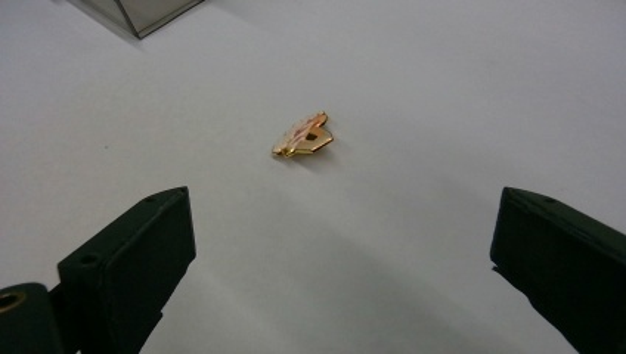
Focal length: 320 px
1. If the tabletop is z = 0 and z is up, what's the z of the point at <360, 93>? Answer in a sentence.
The point at <360, 93> is 0.000 meters above the tabletop.
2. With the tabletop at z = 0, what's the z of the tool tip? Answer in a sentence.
The tool tip's height over the tabletop is 0.037 meters.
